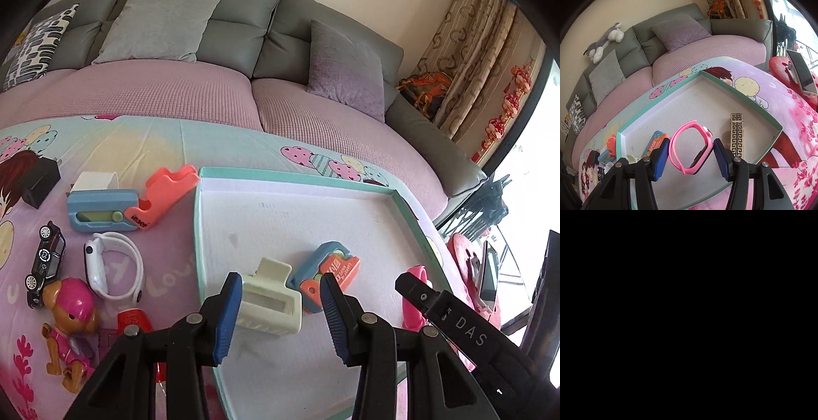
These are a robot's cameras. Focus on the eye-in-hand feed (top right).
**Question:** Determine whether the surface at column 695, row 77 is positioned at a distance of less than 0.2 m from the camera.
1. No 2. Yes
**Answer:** 1

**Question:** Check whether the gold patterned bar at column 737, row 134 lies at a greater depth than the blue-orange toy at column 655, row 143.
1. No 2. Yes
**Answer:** 1

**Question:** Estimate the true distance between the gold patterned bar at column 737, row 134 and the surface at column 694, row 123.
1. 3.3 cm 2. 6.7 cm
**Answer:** 2

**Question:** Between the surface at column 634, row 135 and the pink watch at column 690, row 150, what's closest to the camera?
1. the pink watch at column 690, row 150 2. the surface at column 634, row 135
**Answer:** 1

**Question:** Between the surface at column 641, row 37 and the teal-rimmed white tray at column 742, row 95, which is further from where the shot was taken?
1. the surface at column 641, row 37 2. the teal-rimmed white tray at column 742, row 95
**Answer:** 1

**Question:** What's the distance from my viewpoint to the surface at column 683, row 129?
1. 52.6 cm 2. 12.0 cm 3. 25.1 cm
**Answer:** 2

